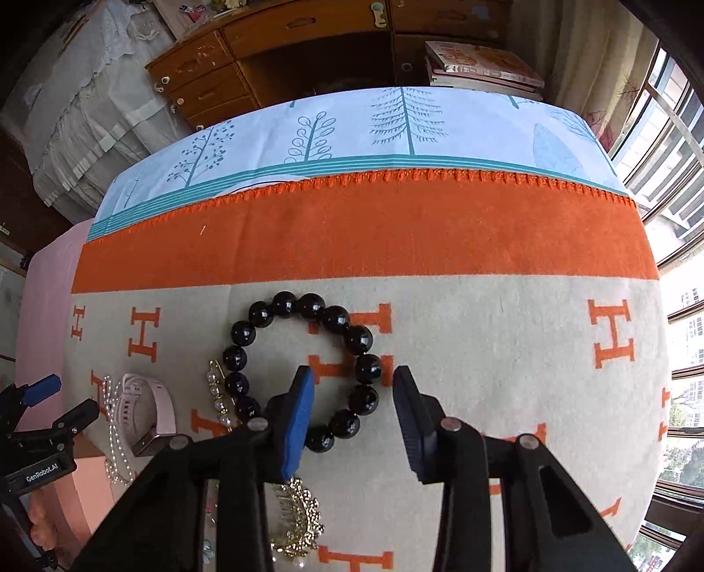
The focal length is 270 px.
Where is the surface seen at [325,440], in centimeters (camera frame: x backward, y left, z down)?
(-12.2, 1.4, 6.8)

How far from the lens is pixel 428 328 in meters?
0.14

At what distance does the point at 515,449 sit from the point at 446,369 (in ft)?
0.22

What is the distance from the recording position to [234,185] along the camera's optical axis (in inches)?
7.57

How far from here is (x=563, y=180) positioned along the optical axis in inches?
5.69

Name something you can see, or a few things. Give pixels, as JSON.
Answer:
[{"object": "black bead bracelet", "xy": [357, 339]}, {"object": "wooden desk", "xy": [264, 31]}]

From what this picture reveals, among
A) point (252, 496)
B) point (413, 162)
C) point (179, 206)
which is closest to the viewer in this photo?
point (252, 496)

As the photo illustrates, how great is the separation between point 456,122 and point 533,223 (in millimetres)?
109

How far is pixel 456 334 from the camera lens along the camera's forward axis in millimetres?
134

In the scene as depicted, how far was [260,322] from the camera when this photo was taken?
5.71 inches

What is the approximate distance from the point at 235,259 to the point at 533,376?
199 millimetres

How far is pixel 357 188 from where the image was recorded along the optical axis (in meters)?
0.17

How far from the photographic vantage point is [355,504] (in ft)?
0.39

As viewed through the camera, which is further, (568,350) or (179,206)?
(179,206)

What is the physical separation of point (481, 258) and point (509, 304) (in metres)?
0.03

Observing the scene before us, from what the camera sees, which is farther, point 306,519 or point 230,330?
point 230,330

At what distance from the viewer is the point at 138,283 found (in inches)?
7.35

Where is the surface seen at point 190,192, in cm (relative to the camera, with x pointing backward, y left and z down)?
(-20.4, 15.2, -10.4)
